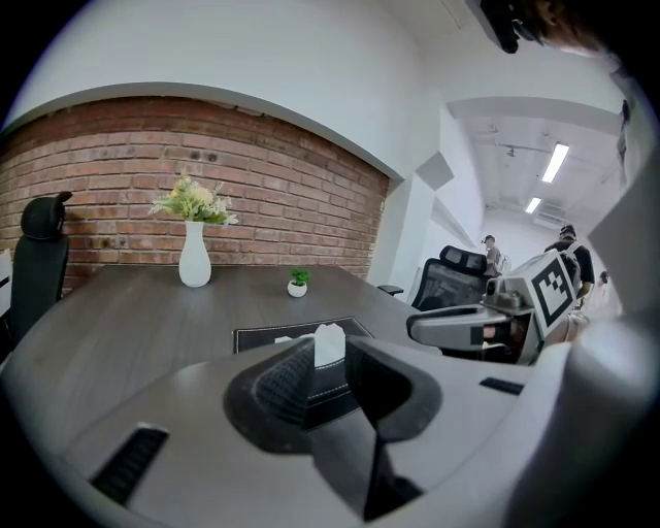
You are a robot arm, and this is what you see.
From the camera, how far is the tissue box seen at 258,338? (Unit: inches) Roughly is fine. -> 7 inches.
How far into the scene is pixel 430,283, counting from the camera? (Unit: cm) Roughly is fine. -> 103 centimetres.
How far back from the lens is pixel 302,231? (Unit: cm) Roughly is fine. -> 78 centimetres.
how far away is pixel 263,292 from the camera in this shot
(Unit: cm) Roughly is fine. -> 48 centimetres.
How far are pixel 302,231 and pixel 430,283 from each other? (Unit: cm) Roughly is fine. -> 97 centimetres.
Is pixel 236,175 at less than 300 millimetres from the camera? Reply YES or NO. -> NO.
